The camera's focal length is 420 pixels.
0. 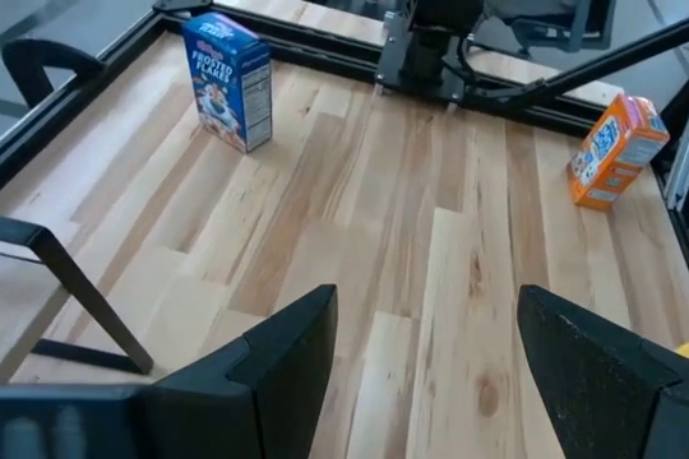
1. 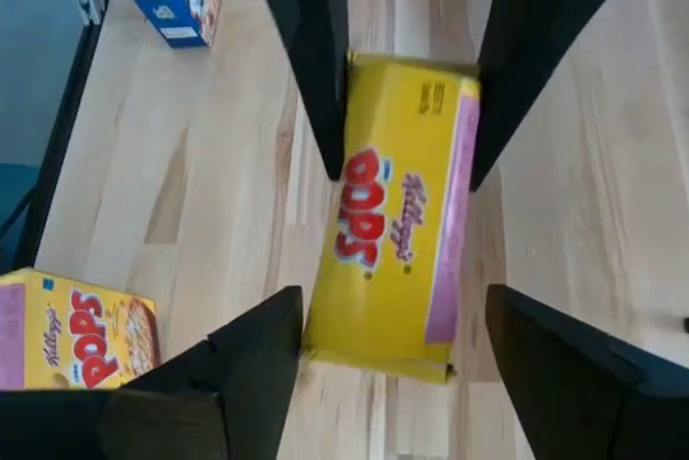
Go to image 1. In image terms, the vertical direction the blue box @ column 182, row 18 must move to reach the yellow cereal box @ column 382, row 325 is down.
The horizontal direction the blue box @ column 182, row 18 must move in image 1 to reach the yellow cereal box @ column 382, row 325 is right.
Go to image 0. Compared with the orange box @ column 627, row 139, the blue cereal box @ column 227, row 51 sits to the left in the photo.
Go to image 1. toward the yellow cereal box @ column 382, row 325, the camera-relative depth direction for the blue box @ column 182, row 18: closer
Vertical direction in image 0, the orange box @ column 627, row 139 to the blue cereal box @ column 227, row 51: up.
